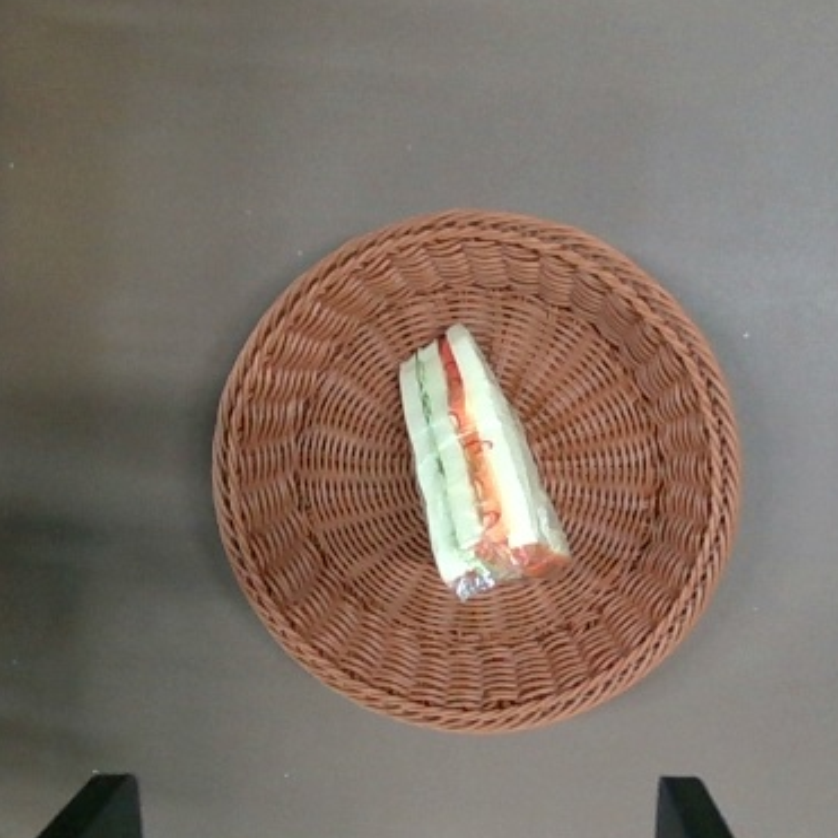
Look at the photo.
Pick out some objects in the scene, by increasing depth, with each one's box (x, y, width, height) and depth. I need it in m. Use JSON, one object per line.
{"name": "wrapped sandwich", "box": [400, 325, 169, 274], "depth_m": 0.420}
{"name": "brown wicker basket", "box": [212, 210, 527, 522], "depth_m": 0.510}

